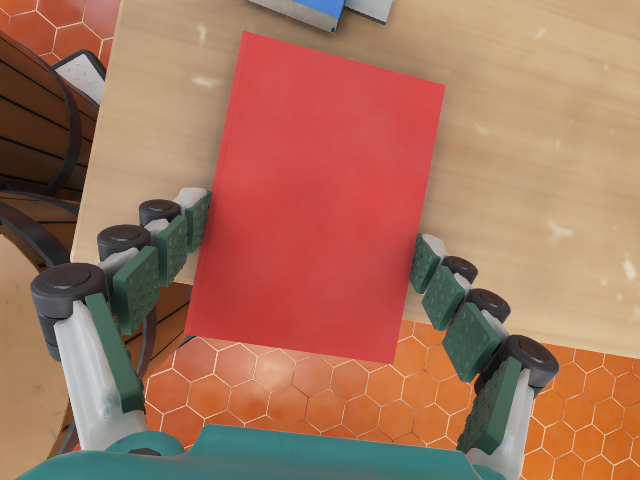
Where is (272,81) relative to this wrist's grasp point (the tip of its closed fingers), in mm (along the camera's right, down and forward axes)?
(-20, -76, -5)

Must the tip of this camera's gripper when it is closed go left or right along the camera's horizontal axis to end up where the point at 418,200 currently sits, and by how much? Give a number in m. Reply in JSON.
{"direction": "right", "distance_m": 0.054}

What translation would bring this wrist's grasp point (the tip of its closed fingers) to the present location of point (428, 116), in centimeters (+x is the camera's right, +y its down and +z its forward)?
(5.9, -6.3, 0.5)

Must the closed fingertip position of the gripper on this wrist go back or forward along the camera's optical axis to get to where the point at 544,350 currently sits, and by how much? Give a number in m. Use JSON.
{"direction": "back", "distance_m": 0.058}

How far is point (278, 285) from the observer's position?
0.15 metres

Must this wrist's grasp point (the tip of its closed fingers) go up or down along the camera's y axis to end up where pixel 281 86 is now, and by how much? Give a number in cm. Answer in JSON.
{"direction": "up", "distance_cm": 7.4}

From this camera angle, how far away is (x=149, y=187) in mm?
164

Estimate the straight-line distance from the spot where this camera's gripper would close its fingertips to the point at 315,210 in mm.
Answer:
13

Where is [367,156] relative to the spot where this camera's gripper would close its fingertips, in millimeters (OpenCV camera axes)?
(27, -41, 2)

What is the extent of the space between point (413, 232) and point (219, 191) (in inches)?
3.91

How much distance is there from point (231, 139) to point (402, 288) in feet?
0.37

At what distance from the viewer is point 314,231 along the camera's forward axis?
5.84 inches

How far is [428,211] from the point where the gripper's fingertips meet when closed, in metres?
0.08

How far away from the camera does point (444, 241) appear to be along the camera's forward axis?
18.5 cm

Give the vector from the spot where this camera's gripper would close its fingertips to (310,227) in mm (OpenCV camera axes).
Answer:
(-2, -5, -2)

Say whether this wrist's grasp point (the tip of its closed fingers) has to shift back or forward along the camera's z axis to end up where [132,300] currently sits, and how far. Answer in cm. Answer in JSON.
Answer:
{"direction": "back", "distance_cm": 6.3}

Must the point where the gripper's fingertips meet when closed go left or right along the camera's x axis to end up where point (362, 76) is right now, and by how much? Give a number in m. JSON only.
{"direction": "right", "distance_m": 0.024}

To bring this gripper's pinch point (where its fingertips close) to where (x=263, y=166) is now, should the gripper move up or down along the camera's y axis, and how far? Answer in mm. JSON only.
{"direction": "up", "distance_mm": 34}

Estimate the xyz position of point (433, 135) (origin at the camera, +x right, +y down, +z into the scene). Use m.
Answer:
(0.059, -0.054, 0.155)

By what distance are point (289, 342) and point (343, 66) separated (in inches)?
5.52
